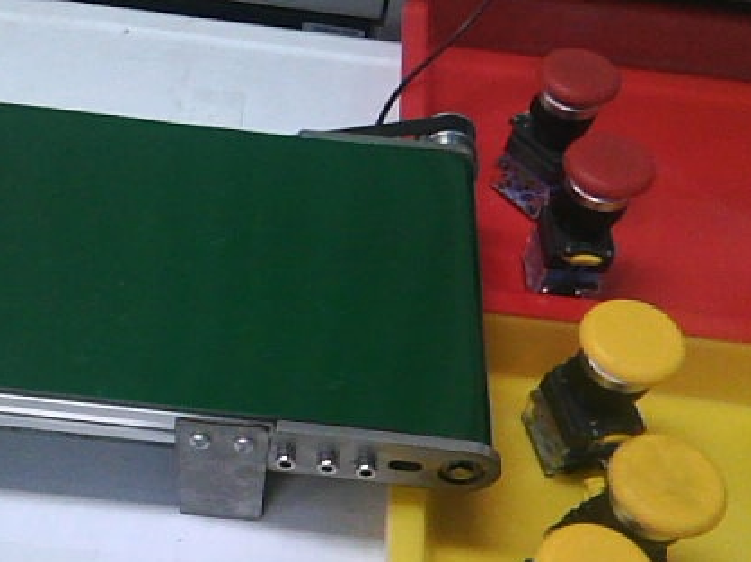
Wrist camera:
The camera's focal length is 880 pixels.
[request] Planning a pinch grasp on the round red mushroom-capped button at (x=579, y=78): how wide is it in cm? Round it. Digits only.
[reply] 4
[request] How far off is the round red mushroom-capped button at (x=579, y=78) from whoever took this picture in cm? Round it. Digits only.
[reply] 41
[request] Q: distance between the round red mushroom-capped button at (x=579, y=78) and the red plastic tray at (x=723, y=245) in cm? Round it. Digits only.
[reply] 13
